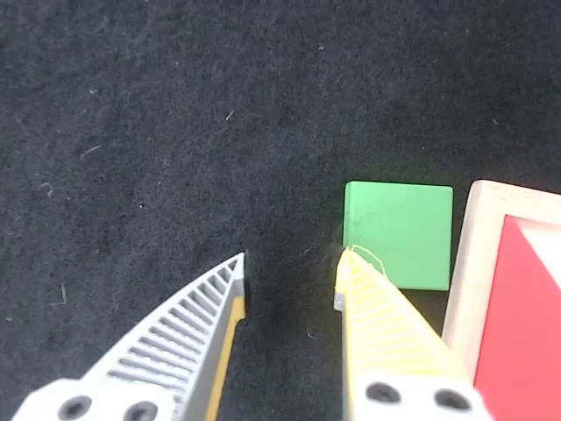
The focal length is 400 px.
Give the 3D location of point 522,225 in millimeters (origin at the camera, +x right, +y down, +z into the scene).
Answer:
(86, 7, 137)

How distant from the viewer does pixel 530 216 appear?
13.5 centimetres

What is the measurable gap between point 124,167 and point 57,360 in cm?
6.8

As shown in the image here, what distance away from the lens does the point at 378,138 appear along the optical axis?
139 mm

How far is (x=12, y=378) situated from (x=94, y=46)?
0.116 m

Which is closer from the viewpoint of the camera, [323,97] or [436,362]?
[436,362]

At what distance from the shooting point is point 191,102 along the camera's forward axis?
0.455 feet

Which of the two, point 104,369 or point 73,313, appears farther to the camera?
point 73,313

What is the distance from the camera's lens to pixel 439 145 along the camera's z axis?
0.459 feet

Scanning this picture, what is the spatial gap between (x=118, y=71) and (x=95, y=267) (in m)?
0.068

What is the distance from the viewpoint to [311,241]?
138 mm

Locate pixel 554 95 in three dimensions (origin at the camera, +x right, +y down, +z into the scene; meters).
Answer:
(0.101, -0.039, 0.141)

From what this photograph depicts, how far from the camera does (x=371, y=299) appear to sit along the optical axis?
0.101 m

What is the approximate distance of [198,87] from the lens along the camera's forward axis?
0.139 meters

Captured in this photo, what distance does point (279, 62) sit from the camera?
0.458ft

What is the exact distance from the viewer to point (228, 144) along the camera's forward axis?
0.453 ft

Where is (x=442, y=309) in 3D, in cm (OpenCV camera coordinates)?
(5.9, 3.6, 13.8)

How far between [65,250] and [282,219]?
0.074 m

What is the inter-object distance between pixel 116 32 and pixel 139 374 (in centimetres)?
11.3

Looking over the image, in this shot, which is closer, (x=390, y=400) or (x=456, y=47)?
(x=390, y=400)

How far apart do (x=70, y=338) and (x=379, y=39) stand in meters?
0.147
